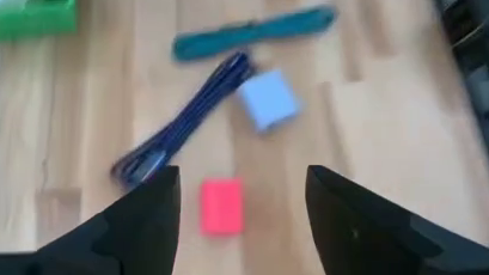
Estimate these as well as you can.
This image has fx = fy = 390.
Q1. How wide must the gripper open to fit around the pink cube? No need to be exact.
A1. 3cm

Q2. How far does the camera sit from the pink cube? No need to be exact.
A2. 30cm

